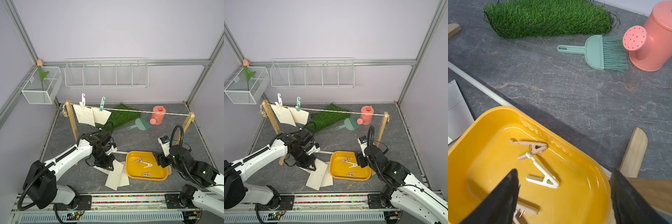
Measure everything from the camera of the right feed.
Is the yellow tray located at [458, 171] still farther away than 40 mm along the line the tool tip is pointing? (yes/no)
yes
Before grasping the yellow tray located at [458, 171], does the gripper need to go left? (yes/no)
yes
